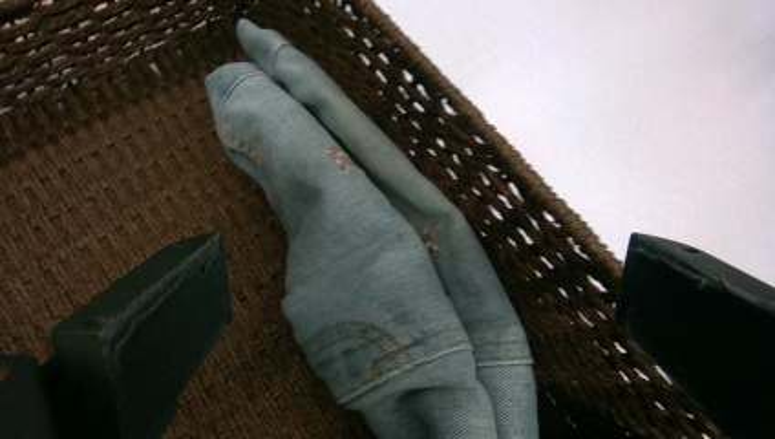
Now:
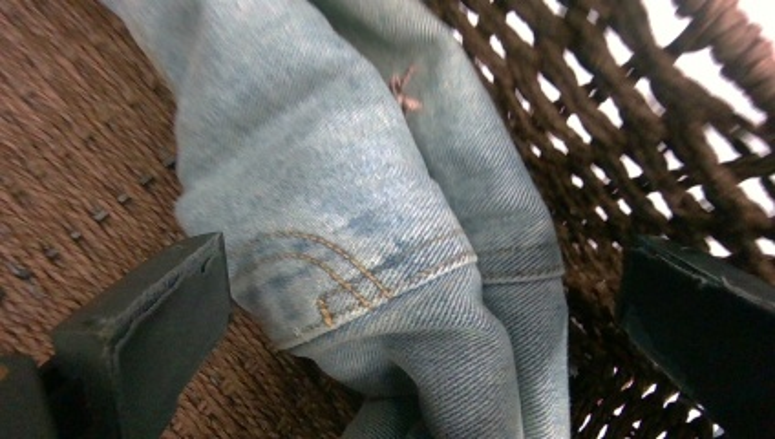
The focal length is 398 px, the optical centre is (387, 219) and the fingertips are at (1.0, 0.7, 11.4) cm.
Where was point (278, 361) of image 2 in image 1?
[332, 428]
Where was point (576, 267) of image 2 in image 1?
[555, 367]
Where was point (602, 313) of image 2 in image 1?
[582, 409]
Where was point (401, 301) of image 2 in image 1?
[421, 367]
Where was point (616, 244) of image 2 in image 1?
[572, 346]
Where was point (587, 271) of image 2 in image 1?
[563, 370]
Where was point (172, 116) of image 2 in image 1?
[285, 246]
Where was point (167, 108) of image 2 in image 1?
[276, 238]
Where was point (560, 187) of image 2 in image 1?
[532, 306]
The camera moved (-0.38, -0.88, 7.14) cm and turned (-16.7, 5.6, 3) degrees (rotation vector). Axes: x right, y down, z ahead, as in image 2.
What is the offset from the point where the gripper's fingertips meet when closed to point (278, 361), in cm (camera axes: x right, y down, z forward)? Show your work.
Match in image 1: (332, 428)
Lens distortion: small
Corrected for the turn = (332, 428) rotated by (16.7, -5.6, -3) degrees = (306, 302)
Parallax in y = 302 − 361 = -59 px
Pixels from centre = 302 − 219 = 83 px
Depth = (focal length × move down − pixels from centre × move ahead) / parallax = (398 × (-0.88) − 83 × 7.14) / (-59) = (-350.24 − 592.62) / (-59) = -942.86 / (-59) = 16.0 cm
Right of the camera = (x − centre x) × depth / focal length = (278 − 387) × 16.0 / 398 = -4.4 cm
Down from the camera = (y − centre y) × depth / focal length = (361 − 219) × 16.0 / 398 = 5.7 cm
From the fingertips = (right, down, depth) − fingertips = (-4.4, 5.7, 16.0) − (1.0, 0.7, 11.4) = (-5.4, 5.0, 4.6) cm
Is that point where the fingertips would close? no
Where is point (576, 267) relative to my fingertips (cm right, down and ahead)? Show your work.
Match in image 1: (555, 367)
Lens distortion: small
Corrected for the turn = (555, 367) rotated by (16.7, -5.6, -3) degrees = (507, 235)
Parallax in x = 507 − 576 = -69 px
Pixels from centre = 507 − 387 = 120 px
Depth = (focal length × move right − pixels from centre × move ahead) / parallax = (398 × (-0.38) − 120 × 7.14) / (-69) = (-151.24 − 856.8) / (-69) = -1008.04 / (-69) = 14.6 cm
Right of the camera = (x − centre x) × depth / focal length = (576 − 387) × 14.6 / 398 = 6.9 cm
Down from the camera = (y − centre y) × depth / focal length = (267 − 219) × 14.6 / 398 = 1.8 cm
From the fingertips = (right, down, depth) − fingertips = (6.9, 1.8, 14.6) − (1.0, 0.7, 11.4) = (5.9, 1.1, 3.2) cm
Is that point where the fingertips would close? no
